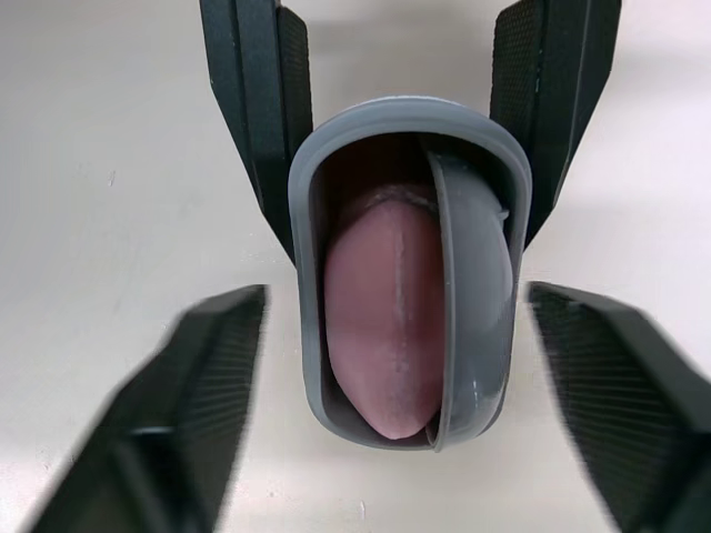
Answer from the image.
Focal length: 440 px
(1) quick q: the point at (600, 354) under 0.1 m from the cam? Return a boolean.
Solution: true
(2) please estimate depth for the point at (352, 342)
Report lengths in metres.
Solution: It's about 0.074 m away.
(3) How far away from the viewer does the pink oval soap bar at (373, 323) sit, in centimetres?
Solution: About 7.1 cm.
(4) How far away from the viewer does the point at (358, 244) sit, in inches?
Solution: About 2.9 in.
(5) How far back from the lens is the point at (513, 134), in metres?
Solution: Its depth is about 0.089 m.
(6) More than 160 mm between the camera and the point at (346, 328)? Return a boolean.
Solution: false
